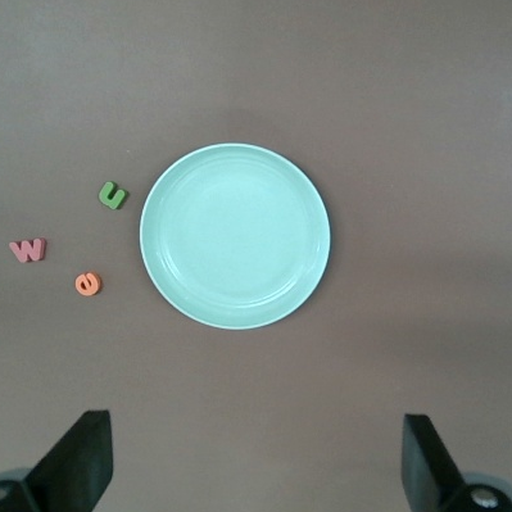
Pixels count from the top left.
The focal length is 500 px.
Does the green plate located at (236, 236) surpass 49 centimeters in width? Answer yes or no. no
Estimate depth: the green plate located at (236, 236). 54.0 centimeters
